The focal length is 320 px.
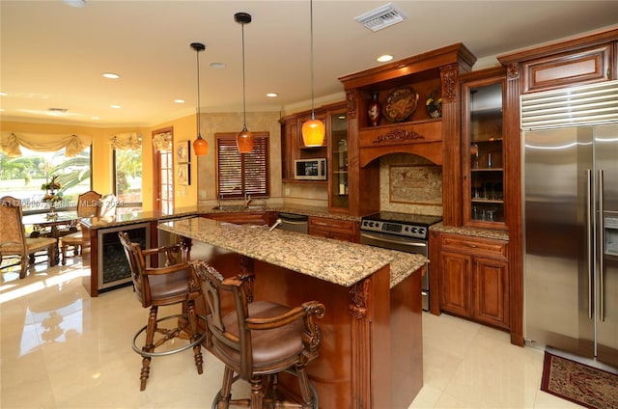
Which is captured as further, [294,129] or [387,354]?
[294,129]

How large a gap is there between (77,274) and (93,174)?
3448mm

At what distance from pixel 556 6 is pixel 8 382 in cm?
493

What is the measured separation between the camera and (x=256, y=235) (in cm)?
237

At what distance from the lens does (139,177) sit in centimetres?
784

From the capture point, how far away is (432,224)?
3471 millimetres

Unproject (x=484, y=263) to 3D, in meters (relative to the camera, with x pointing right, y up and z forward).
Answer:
(1.65, -0.56, 3.04)

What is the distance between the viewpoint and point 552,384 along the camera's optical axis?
2.29m

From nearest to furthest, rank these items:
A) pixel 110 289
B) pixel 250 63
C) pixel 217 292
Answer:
pixel 217 292, pixel 250 63, pixel 110 289

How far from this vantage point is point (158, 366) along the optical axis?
257cm

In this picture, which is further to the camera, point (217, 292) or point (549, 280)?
point (549, 280)

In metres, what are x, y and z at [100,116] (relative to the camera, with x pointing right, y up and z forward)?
(-4.21, 1.79, 6.56)

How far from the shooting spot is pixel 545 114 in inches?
103

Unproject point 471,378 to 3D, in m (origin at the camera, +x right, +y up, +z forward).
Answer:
(1.19, -1.28, 2.38)

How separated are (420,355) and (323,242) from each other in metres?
1.02

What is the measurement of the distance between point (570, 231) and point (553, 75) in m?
1.24

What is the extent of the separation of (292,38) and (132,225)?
312 centimetres

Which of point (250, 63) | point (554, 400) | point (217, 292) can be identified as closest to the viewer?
point (217, 292)

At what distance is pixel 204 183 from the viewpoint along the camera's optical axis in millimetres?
5914

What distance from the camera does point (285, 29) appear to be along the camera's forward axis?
273 cm

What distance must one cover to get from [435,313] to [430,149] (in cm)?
174

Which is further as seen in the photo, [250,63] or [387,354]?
[250,63]

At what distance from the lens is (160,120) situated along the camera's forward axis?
7023mm
